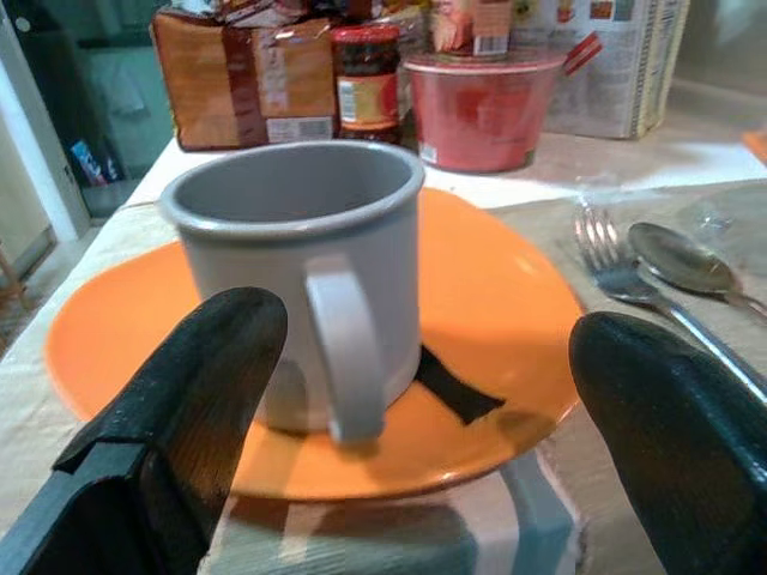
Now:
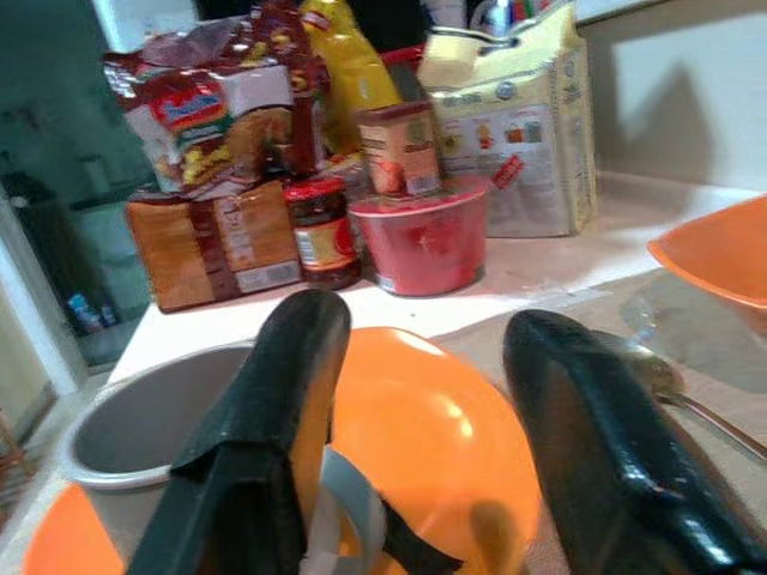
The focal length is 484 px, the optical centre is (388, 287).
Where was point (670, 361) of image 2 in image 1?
[730, 265]
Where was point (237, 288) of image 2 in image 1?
[266, 136]
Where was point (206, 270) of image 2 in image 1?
[235, 110]
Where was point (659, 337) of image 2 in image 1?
[720, 242]
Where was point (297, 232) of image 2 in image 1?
[340, 82]
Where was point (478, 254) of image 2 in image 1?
[534, 137]
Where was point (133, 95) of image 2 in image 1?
out of view
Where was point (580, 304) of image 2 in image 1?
[636, 202]
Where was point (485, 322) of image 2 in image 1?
[531, 205]
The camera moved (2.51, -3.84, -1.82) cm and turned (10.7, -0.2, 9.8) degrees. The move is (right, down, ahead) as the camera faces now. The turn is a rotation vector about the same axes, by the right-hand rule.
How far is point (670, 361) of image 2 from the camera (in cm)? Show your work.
Match in image 1: (730, 265)
Lens distortion: small
Corrected for the turn = (730, 265) rotated by (-10.7, 0.2, -9.8) degrees = (731, 297)
Disparity in y = 297 − 361 = -64 px
Pixels from centre = 297 − 287 = 10 px
Depth = (focal length × move down − pixels from centre × move ahead) ÷ disparity = (484 × (-3.84) − 10 × (-1.82)) ÷ (-64) = (-1858.56 − (-18.2)) ÷ (-64) = -1840.36 ÷ (-64) = 28.8 cm
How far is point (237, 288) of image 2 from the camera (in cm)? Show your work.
Match in image 1: (266, 136)
Lens distortion: small
Corrected for the turn = (266, 136) rotated by (-10.7, 0.2, -9.8) degrees = (257, 252)
Disparity in y = 252 − 288 = -36 px
Pixels from centre = 252 − 287 = -35 px
Depth = (focal length × move down − pixels from centre × move ahead) ÷ disparity = (484 × (-3.84) − (-35) × (-1.82)) ÷ (-36) = (-1858.56 − 63.7) ÷ (-36) = -1922.26 ÷ (-36) = 53.4 cm
